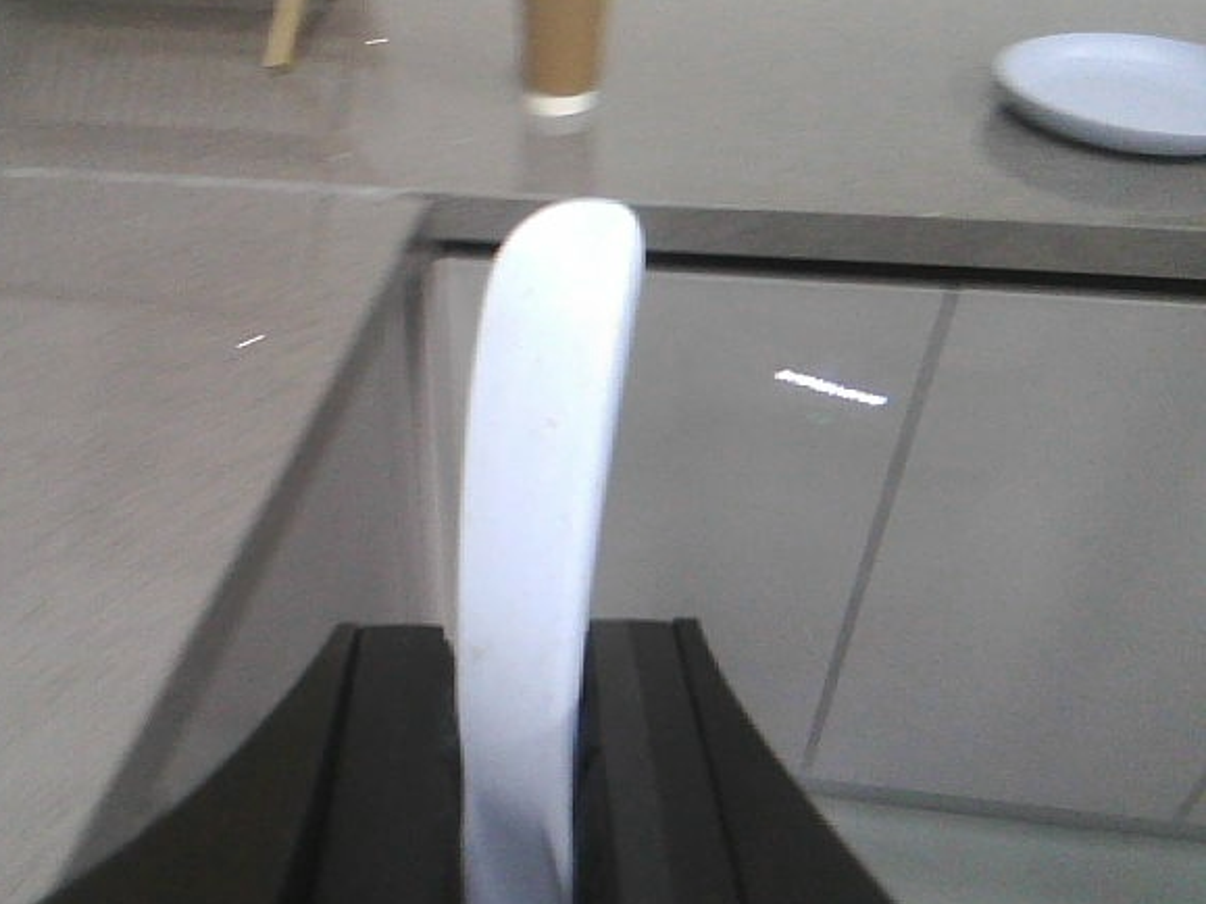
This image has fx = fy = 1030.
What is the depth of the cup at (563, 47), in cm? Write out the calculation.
Real size ~ 6.7 cm
Opposite edges: (525, 47), (603, 47)
Size in the image = 603 - 525 = 78 px
Distance from the camera = focal length * real size / size in the image = 1030 * 6.7 / 78 = 88.5 cm
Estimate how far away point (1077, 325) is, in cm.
81.3
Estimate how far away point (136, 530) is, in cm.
51.9
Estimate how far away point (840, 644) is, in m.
1.06
